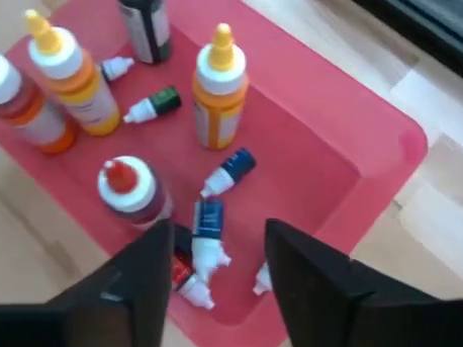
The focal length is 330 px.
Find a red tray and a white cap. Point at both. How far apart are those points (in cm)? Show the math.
Red tray: at (336, 146), depth ~ 26.6 cm
White cap: at (194, 291), depth ~ 22.8 cm
Gap across the image ~ 15.5 cm
Depth gap = 26.6 - 22.8 = 3.8 cm
Total distance = sqrt(gap across the image**2 + depth gap**2) = sqrt(15.5**2 + 3.8**2) = 16.0 cm
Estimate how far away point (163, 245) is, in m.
0.085
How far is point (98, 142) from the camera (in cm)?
27.8
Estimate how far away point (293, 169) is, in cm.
26.4
